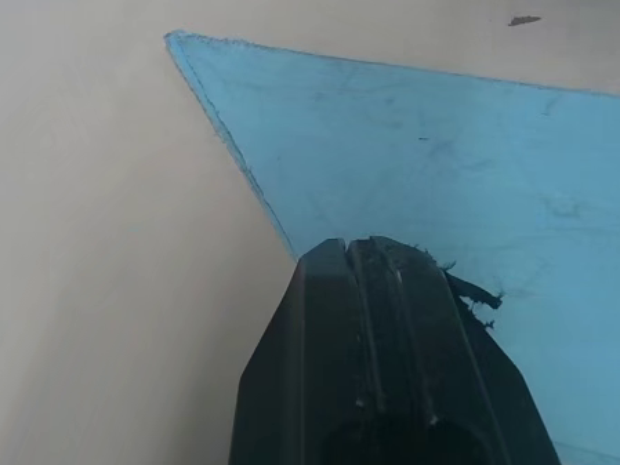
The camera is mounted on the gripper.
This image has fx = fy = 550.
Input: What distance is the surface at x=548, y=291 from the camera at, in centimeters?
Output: approximately 9.5 cm
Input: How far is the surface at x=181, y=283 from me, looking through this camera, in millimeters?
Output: approximately 102 mm
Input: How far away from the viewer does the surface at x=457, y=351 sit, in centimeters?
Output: approximately 6.3 cm
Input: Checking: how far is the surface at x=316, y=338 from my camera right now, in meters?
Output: approximately 0.063 m
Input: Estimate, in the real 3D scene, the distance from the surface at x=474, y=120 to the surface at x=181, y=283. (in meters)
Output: approximately 0.068 m
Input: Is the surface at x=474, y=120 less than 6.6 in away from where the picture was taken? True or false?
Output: true
